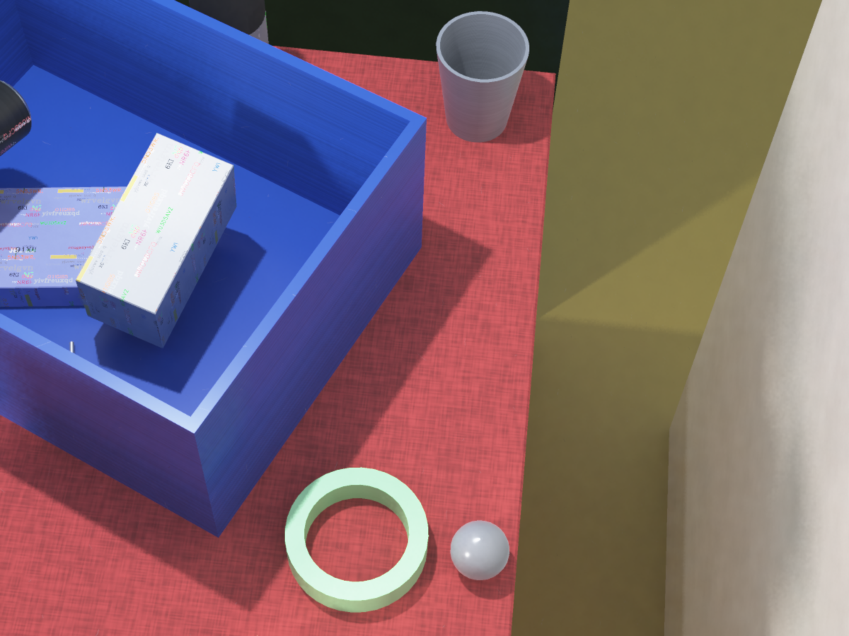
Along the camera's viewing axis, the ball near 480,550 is 107.4 cm out.
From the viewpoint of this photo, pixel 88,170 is 128.4 cm away.
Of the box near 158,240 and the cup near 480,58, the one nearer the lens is the box.
